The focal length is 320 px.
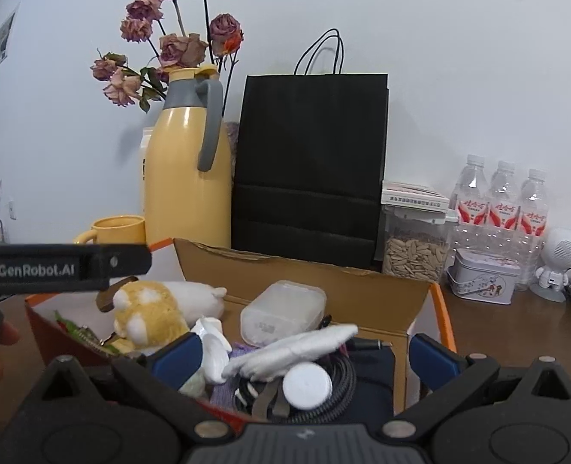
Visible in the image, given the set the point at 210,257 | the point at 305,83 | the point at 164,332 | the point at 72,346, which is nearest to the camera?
the point at 72,346

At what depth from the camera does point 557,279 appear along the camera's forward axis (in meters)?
0.43

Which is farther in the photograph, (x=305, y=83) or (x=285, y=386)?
(x=305, y=83)

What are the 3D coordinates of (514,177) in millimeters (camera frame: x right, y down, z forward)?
(421, -111, 476)

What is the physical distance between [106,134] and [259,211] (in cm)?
60.3

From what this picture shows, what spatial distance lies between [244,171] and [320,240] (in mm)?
180

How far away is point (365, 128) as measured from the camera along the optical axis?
456mm

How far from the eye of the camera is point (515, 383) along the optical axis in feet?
0.22

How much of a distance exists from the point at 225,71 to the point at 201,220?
0.35 metres

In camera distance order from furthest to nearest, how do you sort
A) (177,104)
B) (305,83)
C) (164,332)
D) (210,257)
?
(305,83) → (177,104) → (210,257) → (164,332)

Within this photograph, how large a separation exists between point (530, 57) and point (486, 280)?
0.45 metres

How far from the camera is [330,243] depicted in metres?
0.51

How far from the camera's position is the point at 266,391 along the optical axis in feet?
0.59

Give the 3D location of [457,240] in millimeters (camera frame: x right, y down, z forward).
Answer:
(293, 9, 490)

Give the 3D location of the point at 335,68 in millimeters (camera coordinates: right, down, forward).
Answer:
(91, -317, 552)

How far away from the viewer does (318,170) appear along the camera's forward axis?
503 mm

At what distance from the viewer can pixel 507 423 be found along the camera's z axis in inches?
1.73

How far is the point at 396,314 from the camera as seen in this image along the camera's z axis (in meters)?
0.32

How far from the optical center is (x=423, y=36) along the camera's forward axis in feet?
1.59

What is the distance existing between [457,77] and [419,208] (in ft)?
0.98

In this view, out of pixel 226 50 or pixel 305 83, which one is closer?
pixel 226 50

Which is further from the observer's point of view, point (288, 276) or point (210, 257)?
point (210, 257)

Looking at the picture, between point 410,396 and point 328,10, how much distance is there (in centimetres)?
66.7
